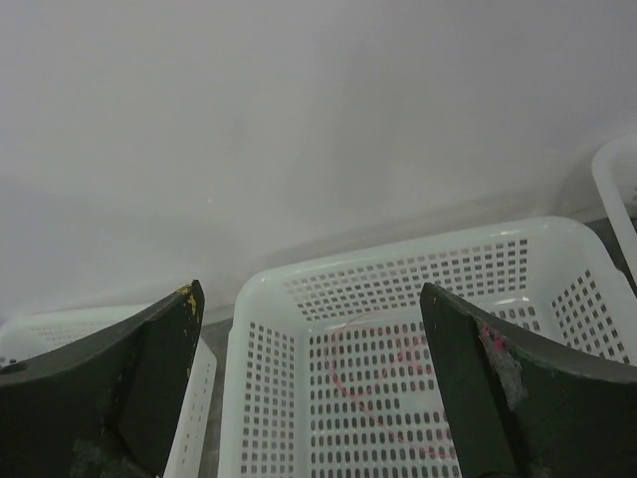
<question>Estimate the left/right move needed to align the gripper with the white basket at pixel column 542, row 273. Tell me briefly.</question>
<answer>I'd say 8.9 inches to the right.</answer>
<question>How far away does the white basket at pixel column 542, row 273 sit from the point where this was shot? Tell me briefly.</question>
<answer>It's 14.9 inches away.</answer>
